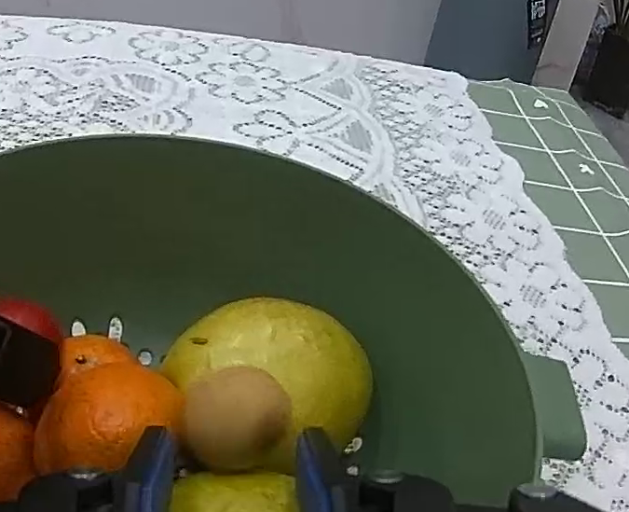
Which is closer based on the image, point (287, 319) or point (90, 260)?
point (287, 319)

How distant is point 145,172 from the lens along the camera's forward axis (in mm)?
236

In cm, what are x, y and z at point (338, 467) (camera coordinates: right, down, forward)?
(0.5, 3.6, 11.6)

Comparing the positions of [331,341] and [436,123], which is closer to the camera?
[331,341]

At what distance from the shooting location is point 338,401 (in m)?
0.204

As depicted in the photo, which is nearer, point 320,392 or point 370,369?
point 320,392

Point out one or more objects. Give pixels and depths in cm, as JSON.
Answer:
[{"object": "small brown fruit", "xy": [239, 416], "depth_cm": 17.0}, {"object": "big yellow pear", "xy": [294, 360], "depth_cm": 20.2}, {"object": "green bowl", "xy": [155, 150], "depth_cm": 23.5}]

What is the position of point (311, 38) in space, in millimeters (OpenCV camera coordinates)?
(0, -502, 1569)

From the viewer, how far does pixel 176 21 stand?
1507mm

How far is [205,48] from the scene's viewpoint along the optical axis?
0.505 m

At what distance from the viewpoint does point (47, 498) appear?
84 millimetres

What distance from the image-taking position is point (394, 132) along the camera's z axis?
1.501 feet

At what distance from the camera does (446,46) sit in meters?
1.466

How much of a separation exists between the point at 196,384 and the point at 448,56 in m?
1.401

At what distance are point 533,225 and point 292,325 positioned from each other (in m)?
0.242

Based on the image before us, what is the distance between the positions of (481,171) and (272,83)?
157 millimetres

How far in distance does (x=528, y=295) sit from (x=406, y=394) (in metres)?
0.155

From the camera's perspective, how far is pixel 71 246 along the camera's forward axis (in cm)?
23.5
